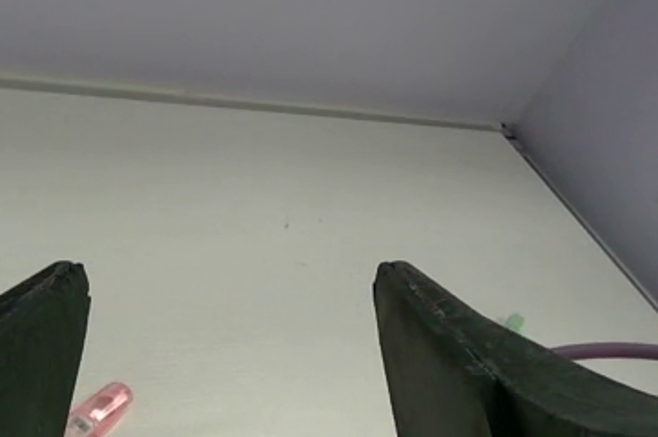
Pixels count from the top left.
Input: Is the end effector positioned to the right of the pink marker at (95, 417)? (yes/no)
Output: yes
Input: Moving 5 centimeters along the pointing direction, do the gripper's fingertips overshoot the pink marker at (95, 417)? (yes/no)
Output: no
